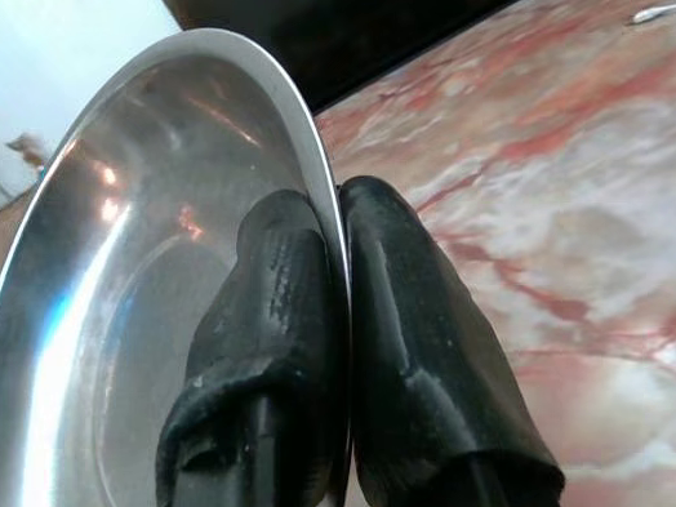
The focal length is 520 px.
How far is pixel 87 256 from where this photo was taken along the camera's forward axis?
201mm

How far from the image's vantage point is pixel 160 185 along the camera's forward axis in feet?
0.61

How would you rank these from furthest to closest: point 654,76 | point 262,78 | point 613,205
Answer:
point 654,76, point 613,205, point 262,78

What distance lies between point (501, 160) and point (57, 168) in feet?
1.04

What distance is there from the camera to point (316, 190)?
0.09 m

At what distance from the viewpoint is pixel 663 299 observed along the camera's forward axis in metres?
0.24

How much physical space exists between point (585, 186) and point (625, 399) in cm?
16.4

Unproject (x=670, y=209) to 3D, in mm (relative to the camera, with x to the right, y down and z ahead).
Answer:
(172, -23, 279)

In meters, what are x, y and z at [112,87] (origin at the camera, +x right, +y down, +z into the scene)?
(-0.075, -0.056, 0.170)

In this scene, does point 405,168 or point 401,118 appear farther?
point 401,118

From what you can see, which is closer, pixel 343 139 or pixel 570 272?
pixel 570 272

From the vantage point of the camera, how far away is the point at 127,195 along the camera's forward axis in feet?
0.64

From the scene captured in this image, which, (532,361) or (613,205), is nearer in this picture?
(532,361)

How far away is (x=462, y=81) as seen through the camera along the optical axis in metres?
0.59

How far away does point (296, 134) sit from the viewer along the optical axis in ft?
0.31

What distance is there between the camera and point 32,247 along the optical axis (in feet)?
0.64

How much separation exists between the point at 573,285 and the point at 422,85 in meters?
0.45

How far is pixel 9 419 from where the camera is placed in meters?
0.19

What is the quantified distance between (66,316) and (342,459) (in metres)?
0.17

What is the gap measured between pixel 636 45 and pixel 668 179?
0.20 m

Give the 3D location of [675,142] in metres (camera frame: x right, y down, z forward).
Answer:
(0.199, -0.066, 0.318)

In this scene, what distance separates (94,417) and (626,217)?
27.9cm

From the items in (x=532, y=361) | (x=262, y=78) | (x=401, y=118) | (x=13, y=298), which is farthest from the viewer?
(x=401, y=118)
